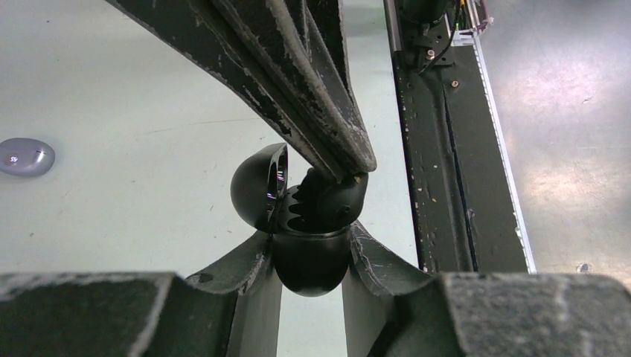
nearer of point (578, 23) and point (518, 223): point (518, 223)
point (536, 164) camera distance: 40.6 cm
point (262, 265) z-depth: 8.5 cm
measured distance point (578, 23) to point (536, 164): 26.5 cm
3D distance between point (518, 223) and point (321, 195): 37.6 cm
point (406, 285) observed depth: 6.8 cm
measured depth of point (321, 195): 9.3 cm
